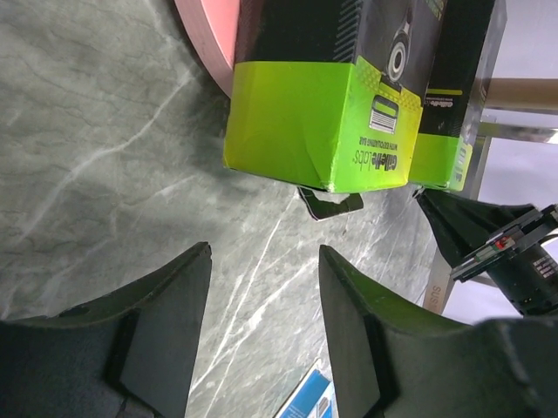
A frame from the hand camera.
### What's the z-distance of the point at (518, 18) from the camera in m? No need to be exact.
0.53 m

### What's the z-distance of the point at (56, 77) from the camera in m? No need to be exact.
0.12 m

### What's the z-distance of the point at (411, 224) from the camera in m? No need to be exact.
0.57 m

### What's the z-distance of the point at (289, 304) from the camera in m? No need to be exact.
0.29 m

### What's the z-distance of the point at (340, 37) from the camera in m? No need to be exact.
0.11 m

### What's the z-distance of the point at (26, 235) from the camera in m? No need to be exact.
0.12 m

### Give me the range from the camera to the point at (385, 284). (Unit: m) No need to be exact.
0.53 m

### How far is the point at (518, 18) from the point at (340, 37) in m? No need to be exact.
0.60 m

